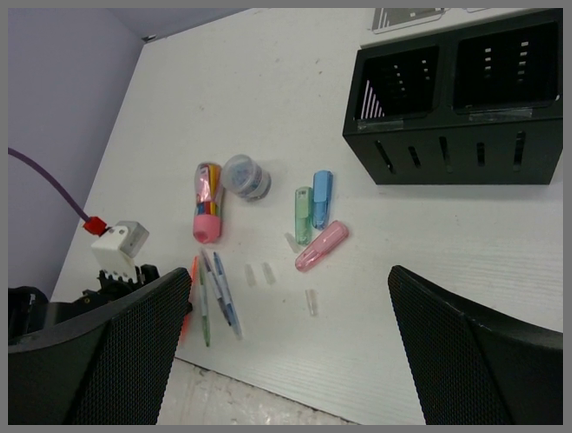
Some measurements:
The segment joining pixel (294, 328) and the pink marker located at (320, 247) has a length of 111 mm.
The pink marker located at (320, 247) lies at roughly 450 mm from the camera.
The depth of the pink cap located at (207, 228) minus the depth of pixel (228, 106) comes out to -123 mm.
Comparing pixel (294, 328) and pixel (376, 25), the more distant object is pixel (294, 328).
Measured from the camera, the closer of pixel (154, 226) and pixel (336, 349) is pixel (336, 349).
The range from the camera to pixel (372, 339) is 394 mm.
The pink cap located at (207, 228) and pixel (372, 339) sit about 291 mm from each other.
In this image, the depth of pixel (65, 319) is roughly 302 mm.
